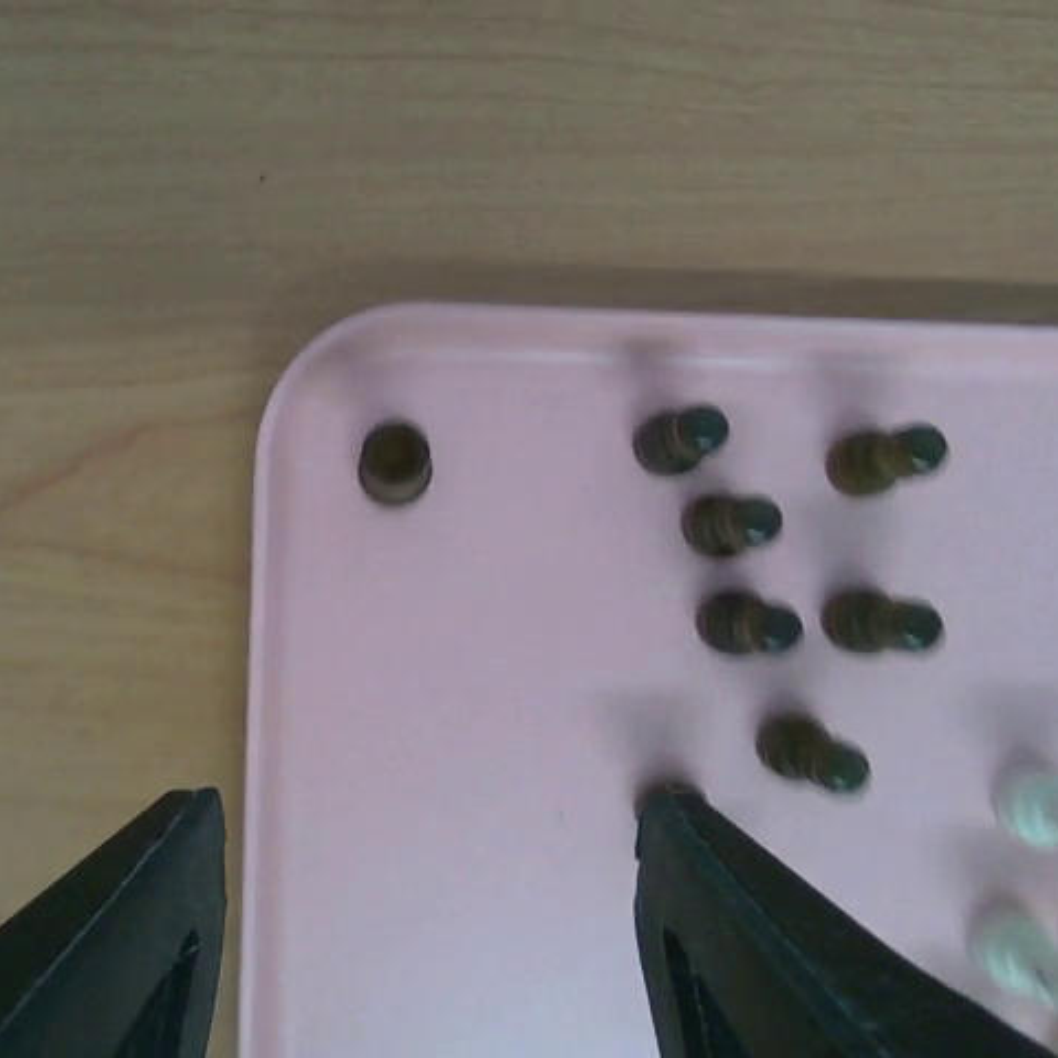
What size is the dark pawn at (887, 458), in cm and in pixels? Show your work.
Real size ≈ 2.6 cm
Opposite edges: (827, 471), (946, 447)
Size in the image = √((946 - 827)² + (471 - 447)²) = 121 px
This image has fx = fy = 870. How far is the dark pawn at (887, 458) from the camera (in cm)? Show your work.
Depth = focal length · real size / size in the image = 870 · 2.6 / 121 = 18.7 cm
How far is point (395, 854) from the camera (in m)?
0.19
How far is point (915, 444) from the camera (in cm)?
17.3
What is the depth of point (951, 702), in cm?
19.8
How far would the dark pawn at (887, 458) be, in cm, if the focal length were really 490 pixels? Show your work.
Depth = focal length · real size / size in the image = 490 · 2.6 / 121 = 10.5 cm
